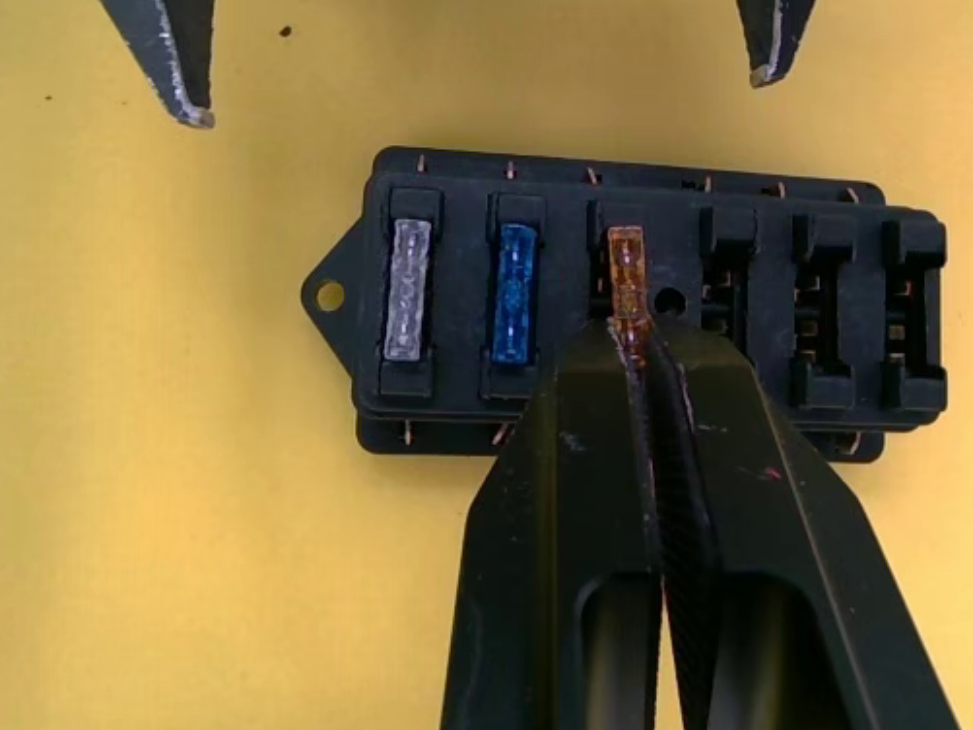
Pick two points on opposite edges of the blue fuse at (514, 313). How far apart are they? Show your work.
True size: about 2.0 cm
Opposite edges: (511, 366), (520, 225)
Apparent size = sqrt((520 - 511)^2 + (366 - 225)^2) = 141 px
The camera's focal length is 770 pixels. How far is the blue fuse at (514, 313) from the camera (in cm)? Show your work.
Distance = focal length * true size / apparent size = 770 * 2.0 / 141 = 10.9 cm
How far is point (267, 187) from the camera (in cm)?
13.1
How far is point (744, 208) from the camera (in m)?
0.117
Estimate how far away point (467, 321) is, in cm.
11.1
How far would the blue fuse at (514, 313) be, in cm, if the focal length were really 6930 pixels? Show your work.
Distance = focal length * true size / apparent size = 6930 * 2.0 / 141 = 98.3 cm
